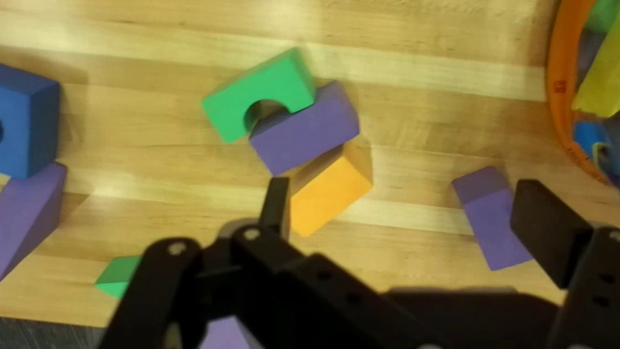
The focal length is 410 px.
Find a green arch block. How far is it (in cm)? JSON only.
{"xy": [276, 81], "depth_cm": 29.3}
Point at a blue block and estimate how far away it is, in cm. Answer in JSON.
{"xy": [15, 95], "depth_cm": 30.5}
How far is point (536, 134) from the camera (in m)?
0.342
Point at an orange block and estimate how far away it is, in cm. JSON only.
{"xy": [334, 181], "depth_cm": 32.7}
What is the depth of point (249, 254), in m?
0.105
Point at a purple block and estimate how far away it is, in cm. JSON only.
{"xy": [20, 222], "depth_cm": 33.7}
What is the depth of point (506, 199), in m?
0.326
